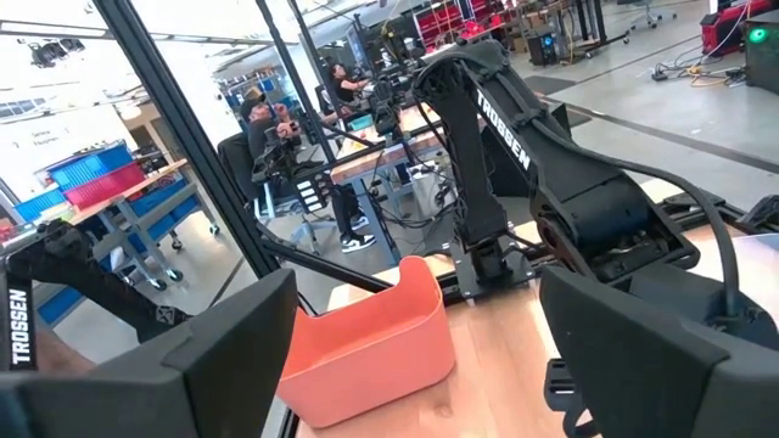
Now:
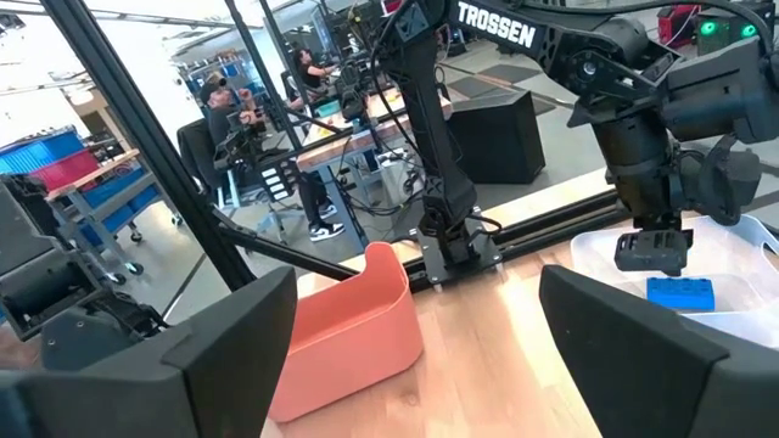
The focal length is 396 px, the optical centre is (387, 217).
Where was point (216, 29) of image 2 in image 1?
[254, 46]
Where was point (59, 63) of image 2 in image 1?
[112, 82]
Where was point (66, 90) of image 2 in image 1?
[117, 106]
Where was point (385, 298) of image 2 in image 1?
[418, 311]
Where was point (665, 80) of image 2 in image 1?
moved
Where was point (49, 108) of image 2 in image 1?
[102, 123]
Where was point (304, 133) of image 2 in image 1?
[338, 146]
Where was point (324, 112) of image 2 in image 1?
[357, 126]
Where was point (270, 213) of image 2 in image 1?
[303, 224]
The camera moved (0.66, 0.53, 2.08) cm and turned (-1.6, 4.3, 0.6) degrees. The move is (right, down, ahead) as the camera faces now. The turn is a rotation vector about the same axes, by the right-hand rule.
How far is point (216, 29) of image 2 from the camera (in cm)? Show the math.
Same point in image 1: (254, 46)
Lens distortion: small
With the camera's turn undone = (254, 46) rotated by (1.6, -4.3, -0.6) degrees = (216, 29)
Disparity in x = 216 - 216 = 0 px, too small to triangulate
Depth ≈ 411.7 cm
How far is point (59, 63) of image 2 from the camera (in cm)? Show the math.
Same point in image 1: (112, 82)
Lens distortion: small
With the camera's turn undone = (112, 82) rotated by (1.6, -4.3, -0.6) degrees = (61, 64)
Disparity in x = 61 - 59 = 2 px, too small to triangulate
Depth ≈ 384.2 cm
